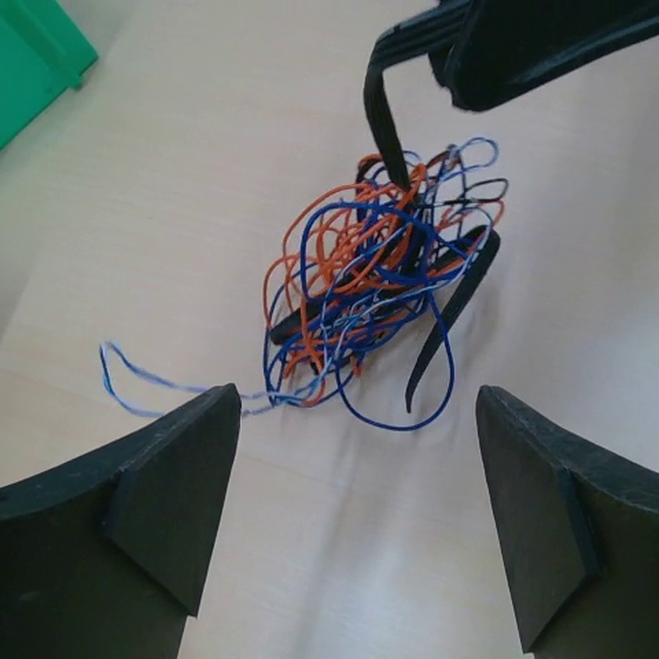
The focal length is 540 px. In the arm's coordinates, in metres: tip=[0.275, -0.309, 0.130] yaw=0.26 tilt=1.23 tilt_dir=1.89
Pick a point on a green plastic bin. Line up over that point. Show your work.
Green plastic bin: pixel (8, 55)
Spot straight below the gripper: (406, 449)
Error right in the picture ≈ -0.220 m
Error up in the picture ≈ 0.224 m
Picture right, in the arm's axes = (cos(yaw), sin(yaw)) = (cos(0.26), sin(0.26)) = (0.966, 0.257)
Picture up, in the arm's axes = (-sin(yaw), cos(yaw)) = (-0.257, 0.966)
Move = error right × picture right + error up × picture up = -0.220 × (0.966, 0.257) + 0.224 × (-0.257, 0.966) = (-0.270, 0.160) m
Target = tip + move = (0.275, -0.309) + (-0.270, 0.160) = (0.005, -0.149) m
Length of the move = √((-0.270)² + 0.160²) = 0.314 m
Lined up already (within 0.02 m)? 0.314 ≥ 0.02, so no
